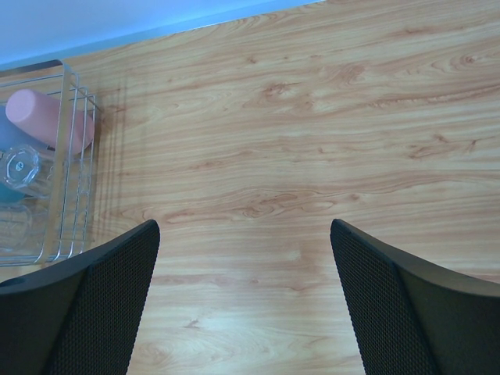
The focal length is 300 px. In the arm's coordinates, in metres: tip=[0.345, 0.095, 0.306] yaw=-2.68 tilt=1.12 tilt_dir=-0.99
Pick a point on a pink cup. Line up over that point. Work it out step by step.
Pink cup: at (32, 109)
Spot straight below the gripper: (295, 249)
Error right in the picture ≈ -0.346 m
Error up in the picture ≈ 0.188 m
Picture right, in the arm's axes = (cos(yaw), sin(yaw)) = (cos(-2.68), sin(-2.68)) = (-0.895, -0.445)
Picture up, in the arm's axes = (-sin(yaw), cos(yaw)) = (0.445, -0.895)
Move = error right × picture right + error up × picture up = -0.346 × (-0.895, -0.445) + 0.188 × (0.445, -0.895) = (0.393, -0.014) m
Goal = tip + move = (0.345, 0.095) + (0.393, -0.014) = (0.738, 0.081) m
Length of the move = √(0.393² + (-0.014)²) = 0.393 m
Lined up to begin with (within 0.02 m)? 0.393 ≥ 0.02, so no
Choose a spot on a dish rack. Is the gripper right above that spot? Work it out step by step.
Dish rack: at (48, 228)
Spot straight below the gripper: (295, 249)
Error right in the picture ≈ -0.309 m
Error up in the picture ≈ 0.023 m
Picture right, in the arm's axes = (cos(yaw), sin(yaw)) = (cos(-2.68), sin(-2.68)) = (-0.895, -0.445)
Picture up, in the arm's axes = (-sin(yaw), cos(yaw)) = (0.445, -0.895)
Move = error right × picture right + error up × picture up = -0.309 × (-0.895, -0.445) + 0.023 × (0.445, -0.895) = (0.287, 0.117) m
Goal = tip + move = (0.345, 0.095) + (0.287, 0.117) = (0.632, 0.212) m
Length of the move = √(0.287² + 0.117²) = 0.310 m
Lined up (within 0.02 m)? 0.310 ≥ 0.02, so no
